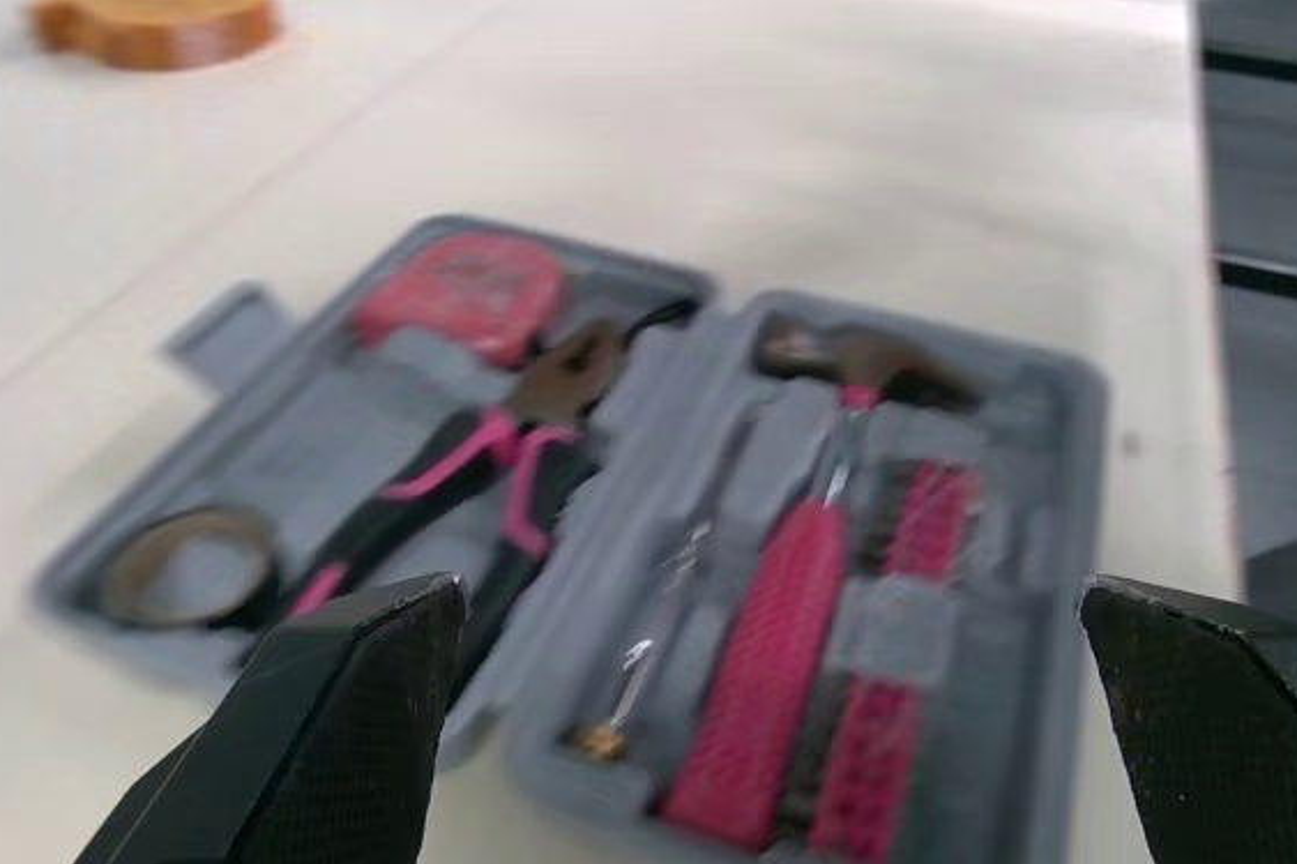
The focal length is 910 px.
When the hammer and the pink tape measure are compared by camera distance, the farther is the pink tape measure.
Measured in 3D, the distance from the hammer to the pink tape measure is 17 centimetres.
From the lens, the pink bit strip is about 20 centimetres away.
